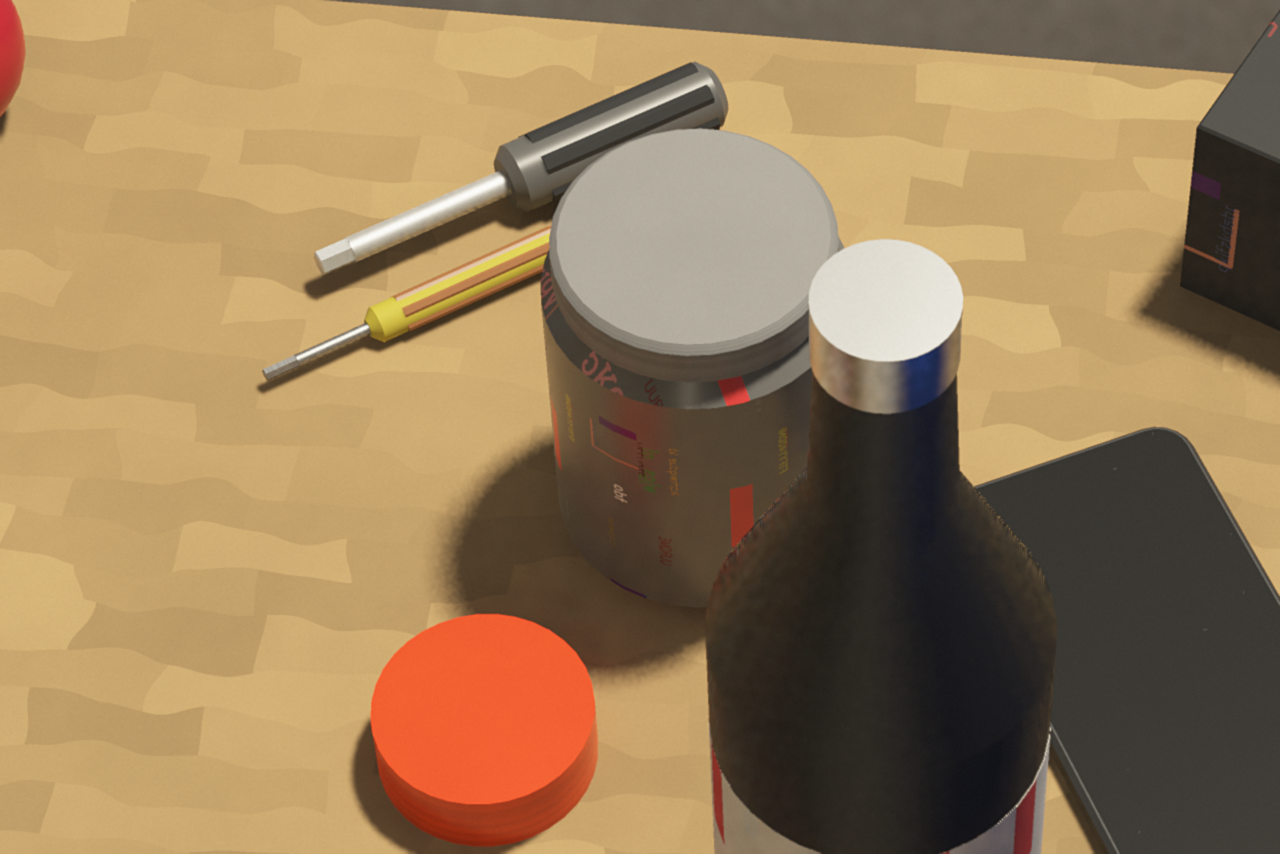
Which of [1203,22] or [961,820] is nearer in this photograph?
[961,820]

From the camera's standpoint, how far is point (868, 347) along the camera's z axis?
83.5cm

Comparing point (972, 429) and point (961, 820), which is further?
point (972, 429)

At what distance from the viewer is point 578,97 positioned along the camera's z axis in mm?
1270

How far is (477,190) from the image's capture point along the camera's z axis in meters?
1.232

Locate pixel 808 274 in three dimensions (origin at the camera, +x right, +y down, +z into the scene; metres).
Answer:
(0.042, -0.038, 1.082)

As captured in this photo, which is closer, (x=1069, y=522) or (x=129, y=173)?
(x=1069, y=522)

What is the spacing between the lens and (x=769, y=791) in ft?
3.068

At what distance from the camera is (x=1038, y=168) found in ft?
4.094

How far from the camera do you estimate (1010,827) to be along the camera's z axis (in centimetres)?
95.3

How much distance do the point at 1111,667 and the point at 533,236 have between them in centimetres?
21.3

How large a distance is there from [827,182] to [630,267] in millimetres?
175

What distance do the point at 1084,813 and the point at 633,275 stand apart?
0.183 m

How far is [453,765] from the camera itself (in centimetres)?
111.1

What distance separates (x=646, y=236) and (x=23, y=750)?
0.219 meters

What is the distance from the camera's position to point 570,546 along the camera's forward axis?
1.176m

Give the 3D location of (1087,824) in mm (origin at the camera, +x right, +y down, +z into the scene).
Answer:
(116, 103, 1119)
